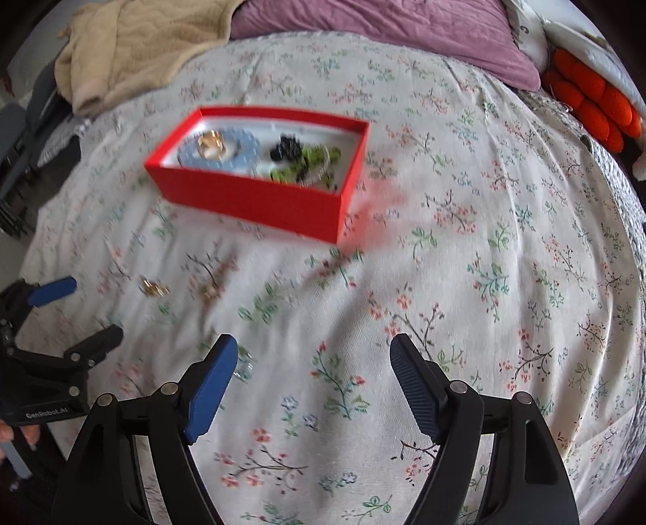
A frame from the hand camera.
Query: Identify whichever of the spot at pixel (141, 122) and the spot at pixel (335, 290) lies farther from the camera.
Result: The spot at pixel (141, 122), I'd say.
Query: is the camera less than 2 in away from the spot at pixel (290, 467)
True or false?
Result: False
Query: how far apart the spot at pixel (290, 467) and the spot at pixel (141, 122)
Round it.
Result: I get 22 in.
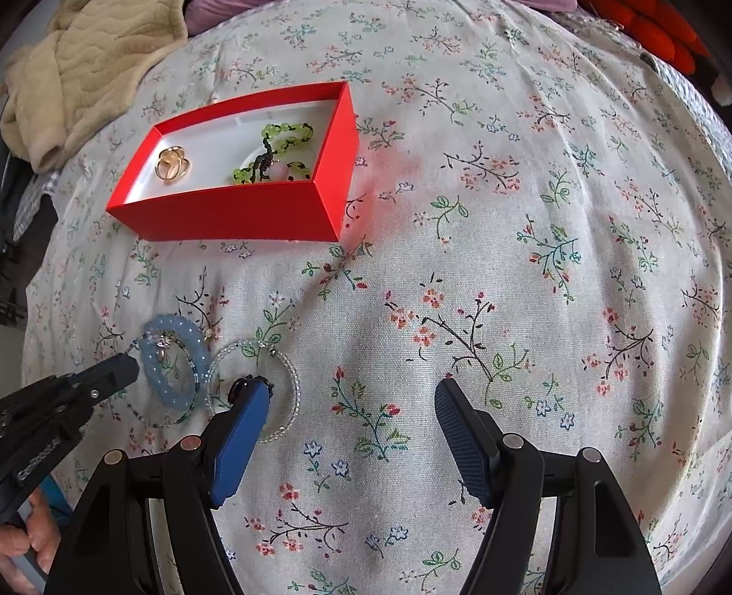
Query: Identify whichever of the spot at pixel (365, 83) and the spot at pixel (312, 474) lies farther from the camera.
Result: The spot at pixel (365, 83), I'd say.
Query: is the camera less than 12 in away from the spot at pixel (573, 135)
True or false?
Result: True
Query: how far apart the spot at pixel (144, 458) and the spot at pixel (573, 135)
Round it.
Result: I get 13 in.
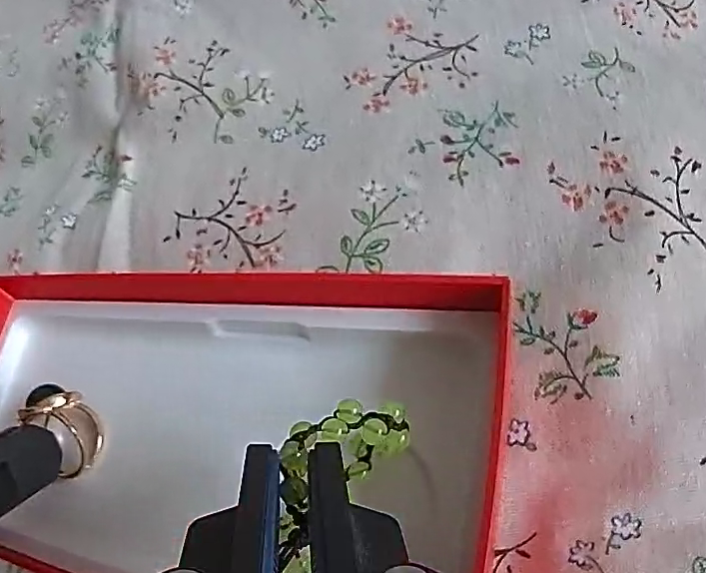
Query: Identify whichever of the spot at pixel (615, 440) and the spot at pixel (429, 81) lies farther from the camera.
Result: The spot at pixel (429, 81), I'd say.
Query: is the camera less than 4.1 in away from the spot at pixel (289, 374)
True or false?
Result: False
Query: how far apart the spot at pixel (117, 267) and the spot at pixel (429, 81)
Round it.
Result: I get 6 in.
